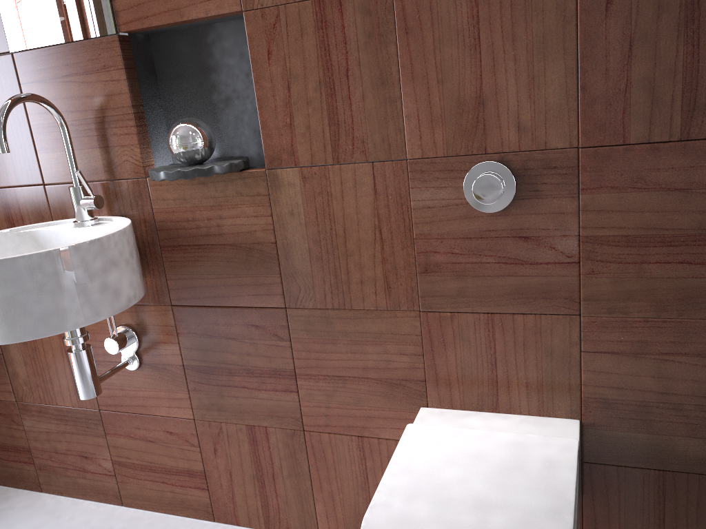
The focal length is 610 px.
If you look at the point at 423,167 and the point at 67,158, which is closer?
the point at 423,167

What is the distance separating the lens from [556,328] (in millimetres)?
1191

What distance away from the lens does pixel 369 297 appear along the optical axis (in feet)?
4.32

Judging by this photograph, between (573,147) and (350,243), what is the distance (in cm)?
48

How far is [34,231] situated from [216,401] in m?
0.61

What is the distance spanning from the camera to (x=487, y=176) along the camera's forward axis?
3.67ft

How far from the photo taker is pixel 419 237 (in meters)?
1.23

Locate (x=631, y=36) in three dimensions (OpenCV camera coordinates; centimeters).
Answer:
(46, -37, 100)

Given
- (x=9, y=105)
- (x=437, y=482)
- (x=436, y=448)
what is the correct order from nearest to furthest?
(x=437, y=482) < (x=436, y=448) < (x=9, y=105)

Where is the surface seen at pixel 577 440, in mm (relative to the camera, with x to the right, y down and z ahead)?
(410, 322, 1116)

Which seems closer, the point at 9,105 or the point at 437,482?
the point at 437,482

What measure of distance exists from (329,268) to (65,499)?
3.97ft

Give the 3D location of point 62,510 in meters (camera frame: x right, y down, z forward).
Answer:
(-0.86, 0.73, 1.81)

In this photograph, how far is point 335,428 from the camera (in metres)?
1.45

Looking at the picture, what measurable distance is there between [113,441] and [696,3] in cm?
170

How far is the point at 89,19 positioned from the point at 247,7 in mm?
393

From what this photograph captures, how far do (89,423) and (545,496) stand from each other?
1.30 m

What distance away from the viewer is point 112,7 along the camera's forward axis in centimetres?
133

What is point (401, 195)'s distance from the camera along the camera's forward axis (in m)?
1.23

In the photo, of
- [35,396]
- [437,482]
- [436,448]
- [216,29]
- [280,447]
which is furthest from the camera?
[35,396]

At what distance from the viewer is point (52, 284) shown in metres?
1.17

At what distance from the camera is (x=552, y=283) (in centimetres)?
117
